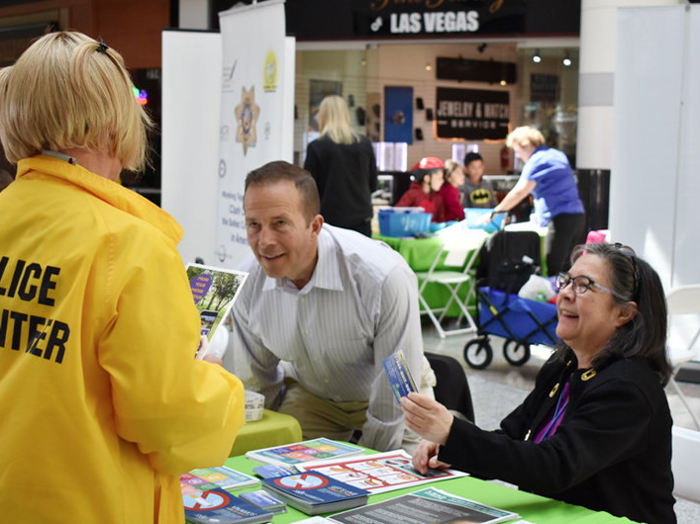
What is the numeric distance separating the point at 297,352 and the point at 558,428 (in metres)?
1.14

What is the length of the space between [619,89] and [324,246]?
3652 mm

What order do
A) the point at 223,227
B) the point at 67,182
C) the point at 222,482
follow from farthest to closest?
the point at 223,227 → the point at 222,482 → the point at 67,182

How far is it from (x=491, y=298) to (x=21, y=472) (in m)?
5.00

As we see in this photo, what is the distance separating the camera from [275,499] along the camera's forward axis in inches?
68.3

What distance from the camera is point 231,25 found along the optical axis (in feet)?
16.4

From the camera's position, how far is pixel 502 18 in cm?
951

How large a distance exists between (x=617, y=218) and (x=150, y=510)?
4.94 meters

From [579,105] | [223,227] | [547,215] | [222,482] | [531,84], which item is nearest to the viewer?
[222,482]

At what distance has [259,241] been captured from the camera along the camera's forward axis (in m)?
2.47

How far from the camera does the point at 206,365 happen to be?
1340mm

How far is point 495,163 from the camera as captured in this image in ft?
45.6

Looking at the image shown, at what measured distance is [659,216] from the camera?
5.51 m

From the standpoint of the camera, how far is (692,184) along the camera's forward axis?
546cm

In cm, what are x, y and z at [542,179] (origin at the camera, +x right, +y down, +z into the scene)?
(168, -72, 681)

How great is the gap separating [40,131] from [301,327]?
153 centimetres

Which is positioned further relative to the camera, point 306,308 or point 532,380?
point 532,380

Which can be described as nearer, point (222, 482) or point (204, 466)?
point (204, 466)

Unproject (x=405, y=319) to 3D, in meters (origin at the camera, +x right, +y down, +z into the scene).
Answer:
(0.18, 0.19, 2.60)

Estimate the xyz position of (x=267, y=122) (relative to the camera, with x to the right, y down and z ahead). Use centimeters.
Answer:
(-48, -82, 454)

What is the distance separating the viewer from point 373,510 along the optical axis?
1661 millimetres

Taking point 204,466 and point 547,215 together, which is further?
point 547,215

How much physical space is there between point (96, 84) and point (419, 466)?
122 cm
